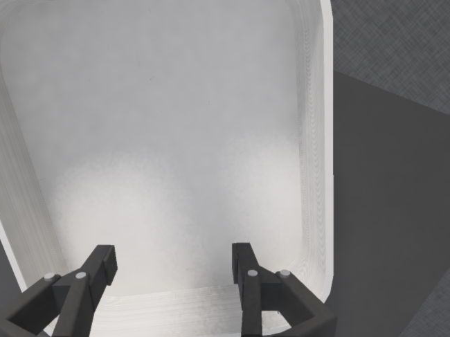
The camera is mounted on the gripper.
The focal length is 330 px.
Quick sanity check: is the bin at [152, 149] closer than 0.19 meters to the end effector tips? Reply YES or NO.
YES
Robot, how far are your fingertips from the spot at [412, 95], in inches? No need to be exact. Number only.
10
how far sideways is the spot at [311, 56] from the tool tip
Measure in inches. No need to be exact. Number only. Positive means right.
+4
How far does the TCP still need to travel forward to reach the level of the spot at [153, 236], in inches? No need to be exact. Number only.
5
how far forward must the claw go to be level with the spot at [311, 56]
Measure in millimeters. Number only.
89
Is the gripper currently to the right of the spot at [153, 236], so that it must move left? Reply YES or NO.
YES
